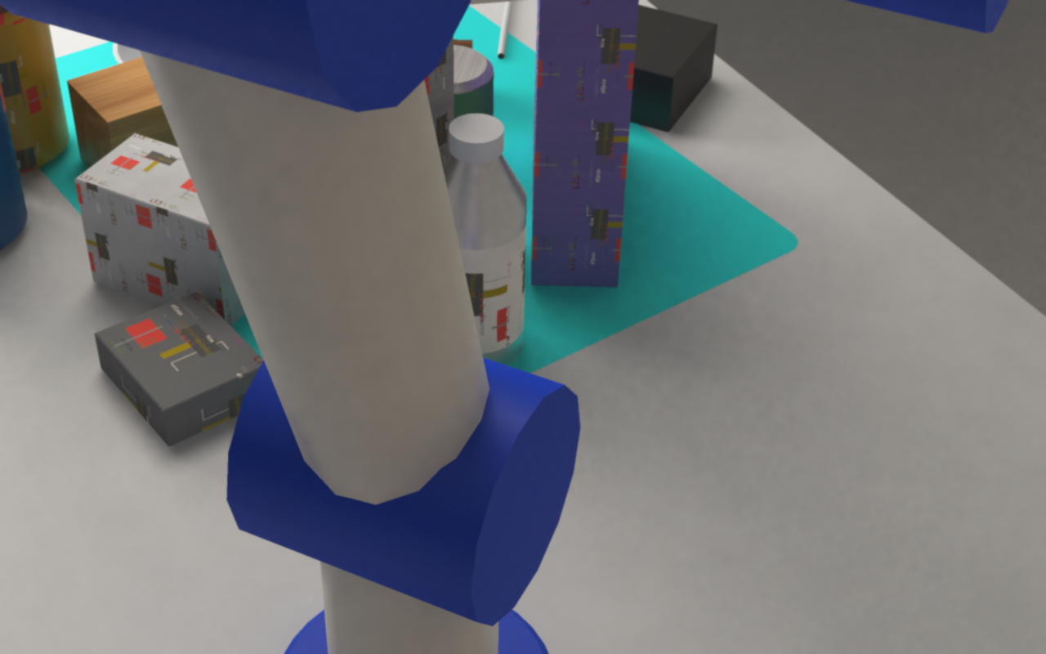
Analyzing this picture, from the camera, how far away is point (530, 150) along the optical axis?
1.153 meters

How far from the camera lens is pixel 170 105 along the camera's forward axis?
18.04 inches

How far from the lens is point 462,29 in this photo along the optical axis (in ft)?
4.211

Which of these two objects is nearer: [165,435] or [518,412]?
[518,412]

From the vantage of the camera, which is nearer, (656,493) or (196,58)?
(196,58)

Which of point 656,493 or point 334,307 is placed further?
point 656,493

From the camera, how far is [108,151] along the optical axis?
1.075 m

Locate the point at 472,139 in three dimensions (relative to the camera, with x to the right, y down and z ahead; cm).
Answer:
(-2.7, -10.1, 88.5)

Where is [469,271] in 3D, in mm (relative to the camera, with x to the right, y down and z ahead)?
(-30, -31, 920)

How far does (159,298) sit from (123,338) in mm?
67

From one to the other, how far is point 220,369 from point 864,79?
2059 millimetres

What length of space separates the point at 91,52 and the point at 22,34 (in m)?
0.189

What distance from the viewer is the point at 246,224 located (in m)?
0.485

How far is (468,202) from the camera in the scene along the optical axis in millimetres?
898

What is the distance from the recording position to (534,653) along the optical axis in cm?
76.3

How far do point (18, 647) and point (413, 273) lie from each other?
397 millimetres

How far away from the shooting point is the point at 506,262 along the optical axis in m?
0.923
